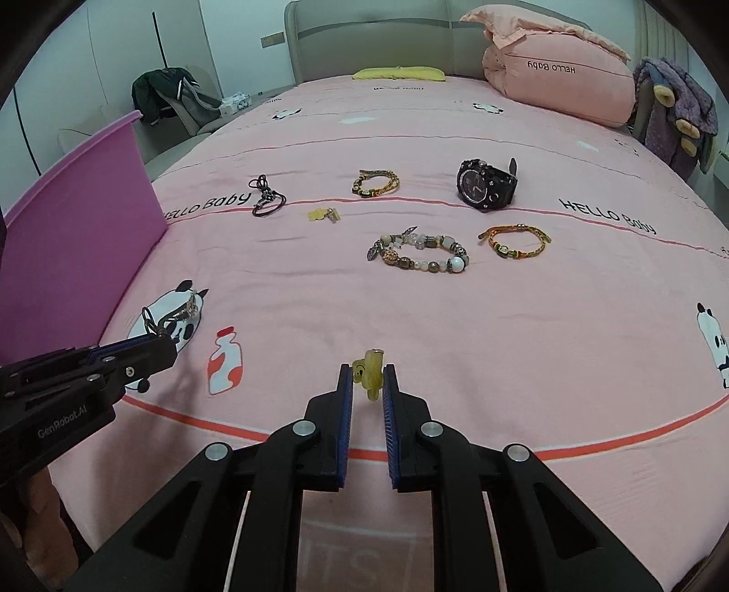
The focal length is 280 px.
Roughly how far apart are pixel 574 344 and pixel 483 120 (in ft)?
1.915

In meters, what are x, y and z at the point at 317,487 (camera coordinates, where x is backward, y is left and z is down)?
(-0.062, 0.013, 0.046)

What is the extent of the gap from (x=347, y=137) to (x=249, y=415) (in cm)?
47.4

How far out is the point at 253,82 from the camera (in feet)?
4.453

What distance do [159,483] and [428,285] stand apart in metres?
0.237

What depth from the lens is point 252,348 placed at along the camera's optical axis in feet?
0.587

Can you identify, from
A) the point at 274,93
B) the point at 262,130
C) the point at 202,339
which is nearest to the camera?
the point at 202,339

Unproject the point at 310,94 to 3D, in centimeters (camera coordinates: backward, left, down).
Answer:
(-87.2, 22.8, -88.3)

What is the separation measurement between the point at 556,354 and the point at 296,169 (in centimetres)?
38.5

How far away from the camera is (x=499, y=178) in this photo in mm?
246

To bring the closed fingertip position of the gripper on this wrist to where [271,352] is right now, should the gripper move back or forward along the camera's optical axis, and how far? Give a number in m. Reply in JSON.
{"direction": "forward", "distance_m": 0.047}

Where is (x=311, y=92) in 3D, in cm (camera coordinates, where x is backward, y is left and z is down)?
(-90.3, 23.3, -92.3)

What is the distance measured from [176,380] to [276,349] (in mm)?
86

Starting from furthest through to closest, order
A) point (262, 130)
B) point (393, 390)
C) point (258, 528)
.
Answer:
point (262, 130), point (393, 390), point (258, 528)

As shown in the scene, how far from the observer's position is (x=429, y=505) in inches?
4.36

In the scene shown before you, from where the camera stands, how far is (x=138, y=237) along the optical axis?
0.849 ft

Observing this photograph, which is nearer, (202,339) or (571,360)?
(571,360)

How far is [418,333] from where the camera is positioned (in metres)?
0.174

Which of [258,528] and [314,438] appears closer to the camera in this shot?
[258,528]

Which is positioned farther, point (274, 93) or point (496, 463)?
point (274, 93)

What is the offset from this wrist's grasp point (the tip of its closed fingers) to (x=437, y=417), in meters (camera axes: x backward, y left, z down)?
(-0.011, -0.037, 0.021)

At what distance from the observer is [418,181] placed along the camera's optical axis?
0.306 m

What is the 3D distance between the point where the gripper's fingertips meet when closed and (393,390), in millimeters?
34

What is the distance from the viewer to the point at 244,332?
0.188 metres

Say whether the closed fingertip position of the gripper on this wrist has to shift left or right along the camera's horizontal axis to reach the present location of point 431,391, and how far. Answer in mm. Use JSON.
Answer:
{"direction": "right", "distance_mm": 35}

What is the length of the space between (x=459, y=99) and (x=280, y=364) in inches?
36.09

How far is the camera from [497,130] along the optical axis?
0.444 m
